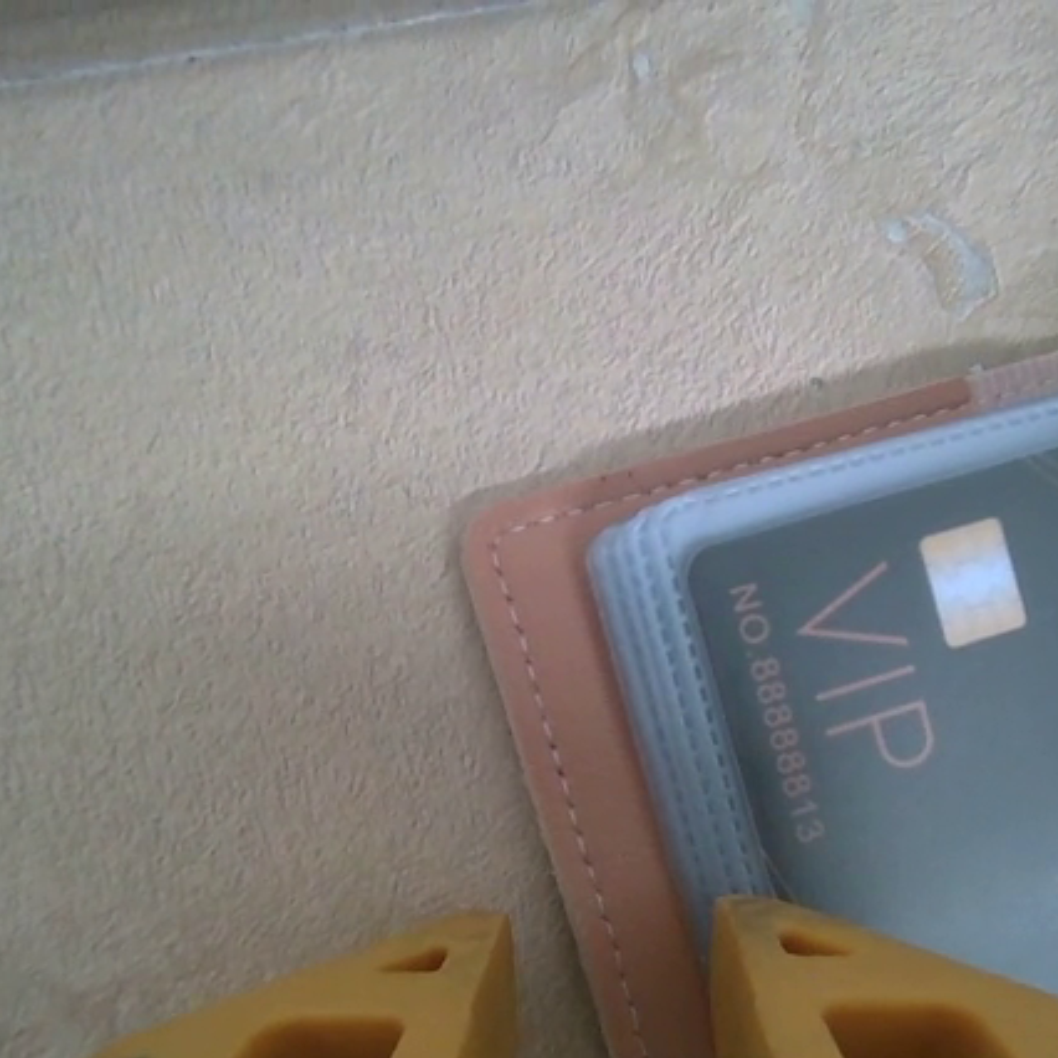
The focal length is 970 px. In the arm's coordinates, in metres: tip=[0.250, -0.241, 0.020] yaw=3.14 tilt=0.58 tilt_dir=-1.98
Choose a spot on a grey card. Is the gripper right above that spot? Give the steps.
Grey card: pixel (982, 721)
Where the gripper would land: (598, 933)
Error right in the picture ≈ 0.038 m
Error up in the picture ≈ 0.021 m
Picture right, in the arm's axes = (cos(yaw), sin(yaw)) = (cos(3.14), sin(3.14)) = (-1.000, 0.002)
Picture up, in the arm's axes = (-sin(yaw), cos(yaw)) = (-0.002, -1.000)
Move = error right × picture right + error up × picture up = 0.038 × (-1.000, 0.002) + 0.021 × (-0.002, -1.000) = (-0.038, -0.021) m
Goal = tip + move = (0.250, -0.241) + (-0.038, -0.021) = (0.212, -0.262) m
Distance to move = √((-0.038)² + (-0.021)²) = 0.043 m
Lined up (within 0.02 m)? 0.043 ≥ 0.02, so no
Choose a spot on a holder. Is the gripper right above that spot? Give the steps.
Holder: pixel (562, 748)
Where the gripper would land: (598, 933)
Error right in the picture ≈ -0.003 m
Error up in the picture ≈ 0.019 m
Picture right, in the arm's axes = (cos(yaw), sin(yaw)) = (cos(3.14), sin(3.14)) = (-1.000, 0.002)
Picture up, in the arm's axes = (-sin(yaw), cos(yaw)) = (-0.002, -1.000)
Move = error right × picture right + error up × picture up = -0.003 × (-1.000, 0.002) + 0.019 × (-0.002, -1.000) = (0.003, -0.019) m
Goal = tip + move = (0.250, -0.241) + (0.003, -0.019) = (0.253, -0.260) m
Distance to move = √(0.003² + (-0.019)²) = 0.019 m
Lined up (within 0.02 m)? 0.019 < 0.02, so yes
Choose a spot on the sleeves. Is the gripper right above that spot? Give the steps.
Sleeves: pixel (646, 567)
Where the gripper would land: (598, 933)
Error right in the picture ≈ 0.004 m
Error up in the picture ≈ 0.037 m
Picture right, in the arm's axes = (cos(yaw), sin(yaw)) = (cos(3.14), sin(3.14)) = (-1.000, 0.002)
Picture up, in the arm's axes = (-sin(yaw), cos(yaw)) = (-0.002, -1.000)
Move = error right × picture right + error up × picture up = 0.004 × (-1.000, 0.002) + 0.037 × (-0.002, -1.000) = (-0.004, -0.037) m
Goal = tip + move = (0.250, -0.241) + (-0.004, -0.037) = (0.246, -0.278) m
Distance to move = √((-0.004)² + (-0.037)²) = 0.037 m
Lined up (within 0.02 m)? 0.037 ≥ 0.02, so no
